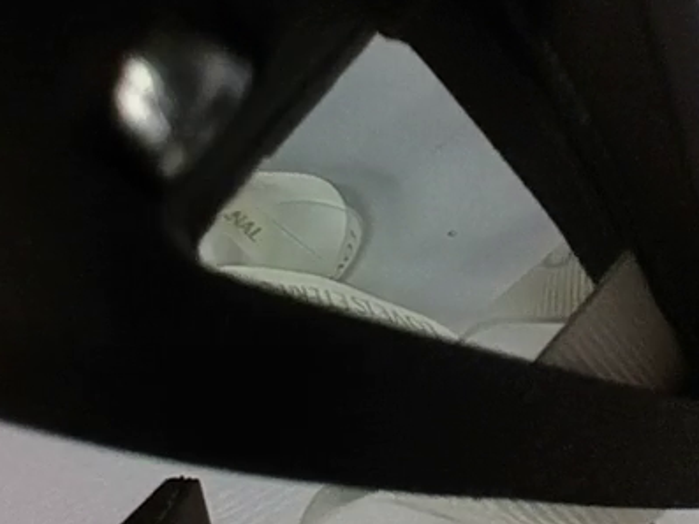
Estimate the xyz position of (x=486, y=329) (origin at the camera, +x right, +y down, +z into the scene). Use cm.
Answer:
(6.7, 3.4, 29.1)

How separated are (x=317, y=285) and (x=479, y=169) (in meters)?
0.115

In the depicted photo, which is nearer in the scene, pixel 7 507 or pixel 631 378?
pixel 631 378

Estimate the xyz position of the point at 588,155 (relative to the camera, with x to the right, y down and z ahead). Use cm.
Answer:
(2.3, -1.0, 5.5)

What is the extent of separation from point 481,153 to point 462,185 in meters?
0.026

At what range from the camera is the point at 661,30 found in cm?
4.0

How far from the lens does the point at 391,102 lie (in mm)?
383

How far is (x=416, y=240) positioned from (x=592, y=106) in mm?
279

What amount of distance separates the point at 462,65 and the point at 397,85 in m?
0.342

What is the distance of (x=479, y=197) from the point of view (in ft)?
1.091

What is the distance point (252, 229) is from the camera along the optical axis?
35.0 centimetres

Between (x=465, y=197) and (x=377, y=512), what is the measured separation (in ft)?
0.577

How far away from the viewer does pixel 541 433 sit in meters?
0.039

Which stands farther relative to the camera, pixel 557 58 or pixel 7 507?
pixel 7 507

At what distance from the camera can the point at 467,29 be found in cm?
6.0

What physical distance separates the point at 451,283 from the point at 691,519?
0.166m

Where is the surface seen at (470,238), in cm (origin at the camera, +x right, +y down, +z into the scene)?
(6.5, -1.2, 32.1)

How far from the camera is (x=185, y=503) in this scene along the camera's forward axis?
0.308ft

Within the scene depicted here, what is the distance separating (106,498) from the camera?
11.06 inches

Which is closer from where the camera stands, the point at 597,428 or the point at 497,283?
the point at 597,428

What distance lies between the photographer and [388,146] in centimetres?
36.4
